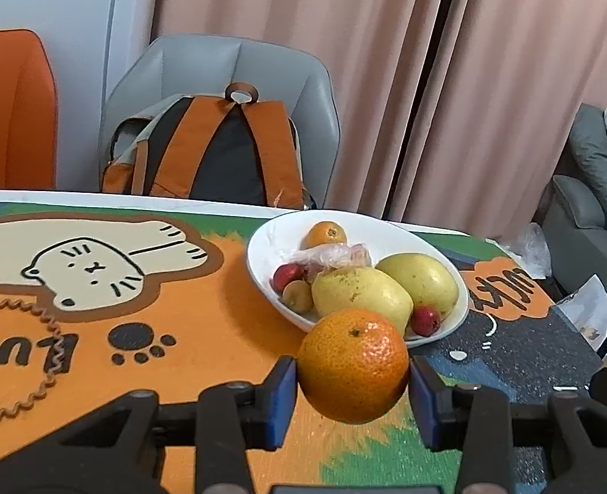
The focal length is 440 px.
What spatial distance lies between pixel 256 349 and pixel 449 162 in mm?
1572

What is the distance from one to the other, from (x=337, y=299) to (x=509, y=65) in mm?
1619

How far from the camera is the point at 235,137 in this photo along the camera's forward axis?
759 mm

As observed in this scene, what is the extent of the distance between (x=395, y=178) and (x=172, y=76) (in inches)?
44.93

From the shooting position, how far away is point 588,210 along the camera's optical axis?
5.589 feet

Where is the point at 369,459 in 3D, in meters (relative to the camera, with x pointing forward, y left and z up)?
(0.264, -0.041, -0.139)

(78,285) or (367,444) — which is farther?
(78,285)

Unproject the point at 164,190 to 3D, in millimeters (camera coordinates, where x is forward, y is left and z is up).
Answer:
(685, 224, 91)

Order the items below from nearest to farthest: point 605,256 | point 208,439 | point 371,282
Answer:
point 208,439 → point 371,282 → point 605,256

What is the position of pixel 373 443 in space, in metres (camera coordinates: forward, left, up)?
(0.276, -0.045, -0.132)

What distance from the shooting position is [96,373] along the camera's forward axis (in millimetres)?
282

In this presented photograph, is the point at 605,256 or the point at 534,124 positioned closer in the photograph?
the point at 605,256

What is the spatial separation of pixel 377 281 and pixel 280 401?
0.748ft

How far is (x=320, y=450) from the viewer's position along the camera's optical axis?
0.266 m

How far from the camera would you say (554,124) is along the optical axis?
172.9 cm

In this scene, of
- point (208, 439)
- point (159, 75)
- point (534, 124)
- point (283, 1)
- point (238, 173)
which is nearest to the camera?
point (208, 439)

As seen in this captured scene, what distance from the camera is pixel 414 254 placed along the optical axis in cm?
37.3

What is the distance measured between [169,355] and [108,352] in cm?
4.8

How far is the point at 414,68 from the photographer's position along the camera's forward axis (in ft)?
4.848

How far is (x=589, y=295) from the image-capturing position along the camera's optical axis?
1.472 metres

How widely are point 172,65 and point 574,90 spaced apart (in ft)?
5.719

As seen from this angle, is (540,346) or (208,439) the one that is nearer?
(208,439)

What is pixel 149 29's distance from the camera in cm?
127.6
